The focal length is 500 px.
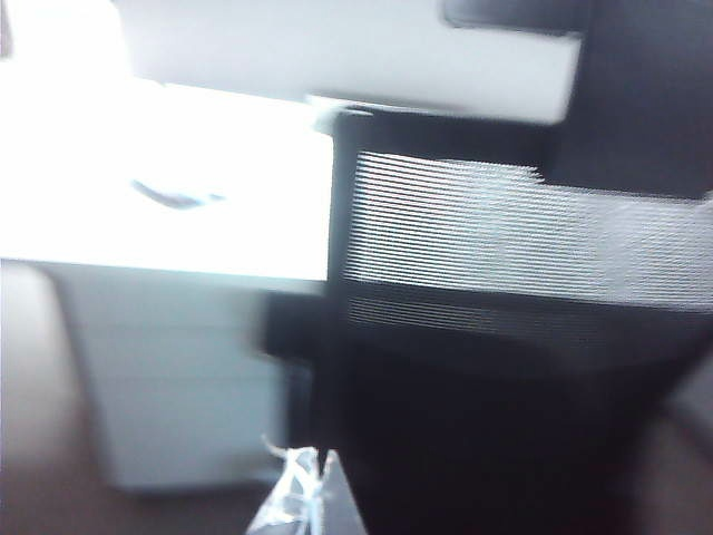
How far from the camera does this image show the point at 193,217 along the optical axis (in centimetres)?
70.7

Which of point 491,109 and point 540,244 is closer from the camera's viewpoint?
point 540,244

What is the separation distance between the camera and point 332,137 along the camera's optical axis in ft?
1.383

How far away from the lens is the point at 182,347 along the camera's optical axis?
0.991m

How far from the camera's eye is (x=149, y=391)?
3.440ft

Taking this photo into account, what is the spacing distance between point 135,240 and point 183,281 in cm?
9.3

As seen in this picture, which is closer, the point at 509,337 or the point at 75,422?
the point at 509,337

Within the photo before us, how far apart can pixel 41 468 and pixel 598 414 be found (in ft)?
4.387

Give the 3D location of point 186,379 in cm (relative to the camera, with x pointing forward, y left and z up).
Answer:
(103.6, 36.6, -22.6)

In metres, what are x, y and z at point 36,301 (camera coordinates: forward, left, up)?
(1.847, 1.198, -0.119)

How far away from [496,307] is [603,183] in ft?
0.561

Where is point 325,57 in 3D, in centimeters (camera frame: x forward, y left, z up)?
(113.9, 9.0, 47.5)

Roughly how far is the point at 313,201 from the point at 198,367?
45.6cm

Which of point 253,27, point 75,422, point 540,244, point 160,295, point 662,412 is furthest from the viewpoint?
point 75,422

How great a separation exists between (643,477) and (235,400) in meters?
0.761

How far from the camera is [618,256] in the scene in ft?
1.579

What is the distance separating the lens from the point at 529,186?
0.426 metres

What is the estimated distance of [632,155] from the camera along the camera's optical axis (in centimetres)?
37.1

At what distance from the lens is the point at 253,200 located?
0.774 meters

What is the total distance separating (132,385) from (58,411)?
0.593 m

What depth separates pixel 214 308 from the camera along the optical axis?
94.5 centimetres

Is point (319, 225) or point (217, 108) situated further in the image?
point (217, 108)

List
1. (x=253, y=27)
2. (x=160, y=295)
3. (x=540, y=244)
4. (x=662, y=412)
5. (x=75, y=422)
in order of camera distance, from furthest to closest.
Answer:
(x=75, y=422)
(x=253, y=27)
(x=160, y=295)
(x=662, y=412)
(x=540, y=244)
